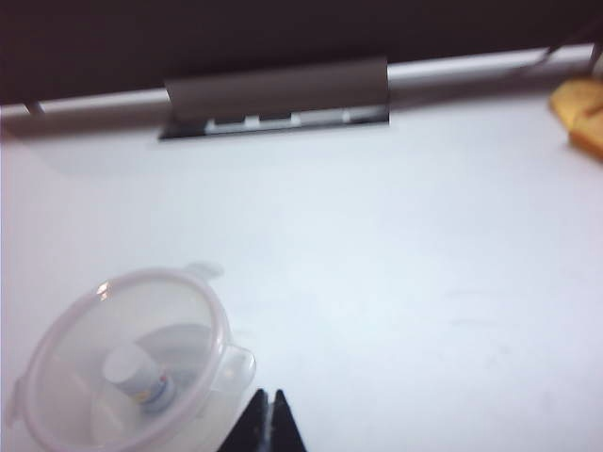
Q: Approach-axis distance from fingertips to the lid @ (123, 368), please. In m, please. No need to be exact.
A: The lid @ (123, 368): 0.16 meters.
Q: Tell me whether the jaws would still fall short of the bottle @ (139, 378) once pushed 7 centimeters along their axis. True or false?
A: True
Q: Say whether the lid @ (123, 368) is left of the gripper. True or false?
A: True
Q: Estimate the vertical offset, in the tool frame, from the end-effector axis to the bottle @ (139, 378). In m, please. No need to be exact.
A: You'd move 0.20 meters down.
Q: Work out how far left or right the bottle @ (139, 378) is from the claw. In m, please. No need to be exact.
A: Should be 0.13 meters to the left.
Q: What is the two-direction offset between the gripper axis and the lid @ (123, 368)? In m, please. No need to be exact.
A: Shift 0.14 meters to the left and 0.19 meters down.
